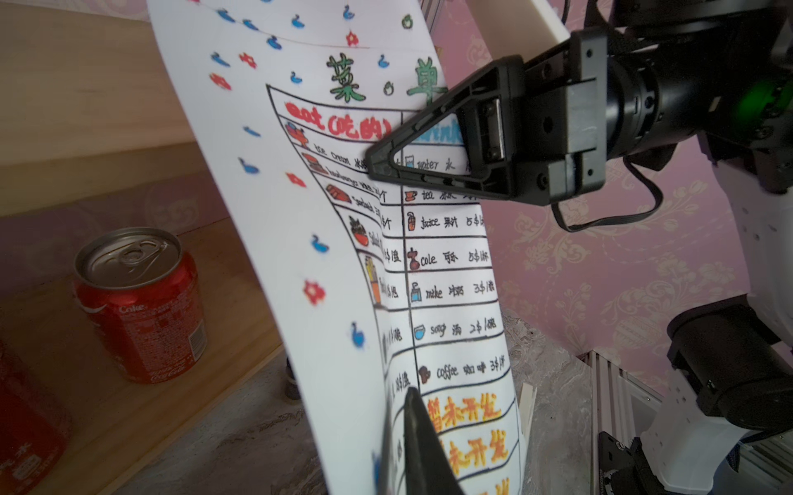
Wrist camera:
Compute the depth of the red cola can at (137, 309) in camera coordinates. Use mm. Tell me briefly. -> The estimated depth of the red cola can at (137, 309) from the camera is 176mm.
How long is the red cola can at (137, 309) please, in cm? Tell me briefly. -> The longest visible dimension of the red cola can at (137, 309) is 11.9cm.
